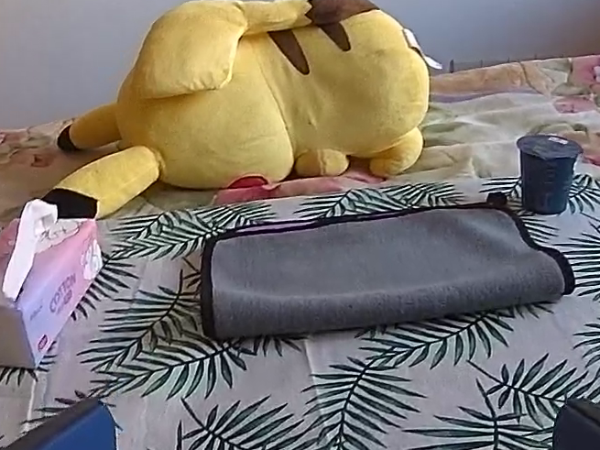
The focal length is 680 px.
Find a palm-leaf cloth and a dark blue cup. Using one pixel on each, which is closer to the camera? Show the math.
Palm-leaf cloth: at (378, 437), depth: about 39.8 cm
Dark blue cup: at (547, 173), depth: about 64.0 cm
Comparison: 39.8 < 64.0
Closer to the camera: palm-leaf cloth
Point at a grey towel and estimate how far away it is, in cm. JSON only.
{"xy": [378, 271], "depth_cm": 55.3}
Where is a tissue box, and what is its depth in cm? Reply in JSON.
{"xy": [29, 298], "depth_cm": 45.5}
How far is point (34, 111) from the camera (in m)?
1.72
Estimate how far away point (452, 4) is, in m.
1.75
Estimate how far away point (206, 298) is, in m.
0.49
